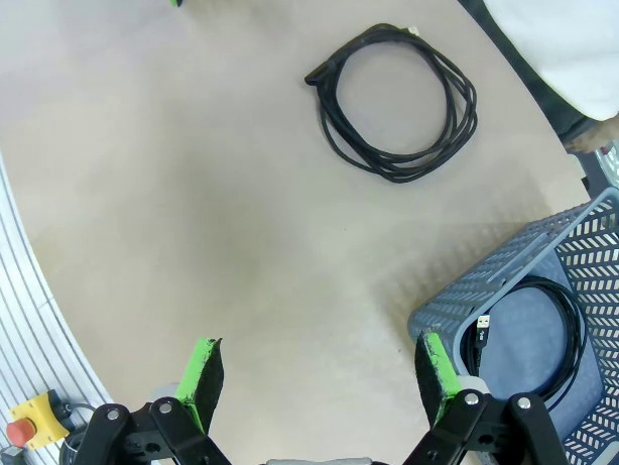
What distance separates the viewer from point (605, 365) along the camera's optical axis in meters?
0.331

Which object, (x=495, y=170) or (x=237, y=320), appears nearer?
(x=237, y=320)

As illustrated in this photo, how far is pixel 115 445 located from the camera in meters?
0.069

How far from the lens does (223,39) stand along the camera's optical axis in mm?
358

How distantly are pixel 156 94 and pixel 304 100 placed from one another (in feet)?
0.519

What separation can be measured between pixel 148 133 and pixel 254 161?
117 millimetres

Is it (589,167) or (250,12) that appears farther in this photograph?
(589,167)

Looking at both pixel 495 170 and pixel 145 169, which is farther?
pixel 495 170

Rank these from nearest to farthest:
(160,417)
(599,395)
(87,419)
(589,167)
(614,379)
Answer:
(160,417) < (614,379) < (599,395) < (87,419) < (589,167)

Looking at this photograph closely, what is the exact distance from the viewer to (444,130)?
356 millimetres

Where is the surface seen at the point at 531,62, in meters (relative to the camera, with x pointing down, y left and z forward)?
(-0.217, -0.278, 0.365)

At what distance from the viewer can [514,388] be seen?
33.7 centimetres

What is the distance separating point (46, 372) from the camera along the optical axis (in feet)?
1.409

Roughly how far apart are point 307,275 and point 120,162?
22.3cm

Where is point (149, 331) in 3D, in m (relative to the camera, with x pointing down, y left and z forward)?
(0.095, 0.155, 0.321)

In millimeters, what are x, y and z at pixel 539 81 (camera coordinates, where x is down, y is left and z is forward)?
(-202, -303, 386)

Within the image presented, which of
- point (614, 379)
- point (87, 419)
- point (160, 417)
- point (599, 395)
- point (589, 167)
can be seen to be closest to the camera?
point (160, 417)

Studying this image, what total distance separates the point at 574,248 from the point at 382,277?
0.221 meters

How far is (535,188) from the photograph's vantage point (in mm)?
368

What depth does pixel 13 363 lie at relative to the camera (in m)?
0.425

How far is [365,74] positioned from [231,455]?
420 mm

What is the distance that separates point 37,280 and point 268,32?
478 millimetres

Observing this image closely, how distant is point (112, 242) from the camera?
328 mm
